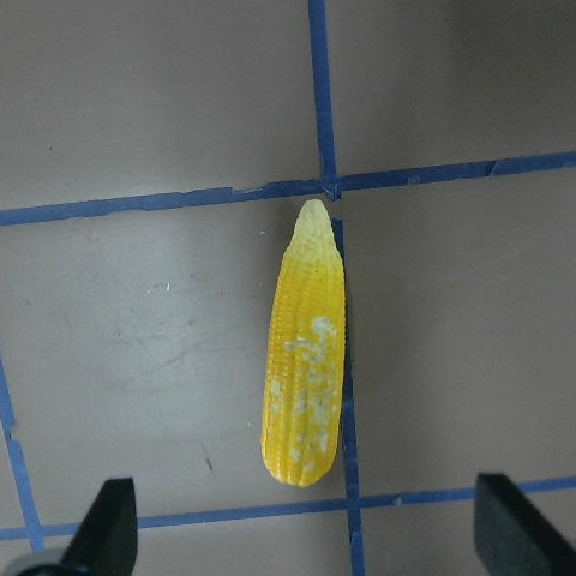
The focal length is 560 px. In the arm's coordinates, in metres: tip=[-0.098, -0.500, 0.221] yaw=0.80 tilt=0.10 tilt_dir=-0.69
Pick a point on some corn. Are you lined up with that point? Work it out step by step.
Corn: pixel (306, 339)
Spot straight below the gripper: (277, 321)
Gap right in the picture ~ 0.017 m
Gap up in the picture ~ -0.010 m
Picture right, in the arm's axes = (cos(yaw), sin(yaw)) = (cos(0.80), sin(0.80)) = (0.697, 0.717)
Picture up, in the arm's axes = (-sin(yaw), cos(yaw)) = (-0.717, 0.697)
Move = gap right * picture right + gap up * picture up = 0.017 * (0.697, 0.717) + (-0.010) * (-0.717, 0.697) = (0.019, 0.005) m
Target = tip + move = (-0.098, -0.500) + (0.019, 0.005) = (-0.079, -0.495) m
Distance to move = sqrt(0.019**2 + 0.005**2) = 0.01965 m
Lined up (within 0.02 m)? 0.01965 < 0.02, so yes
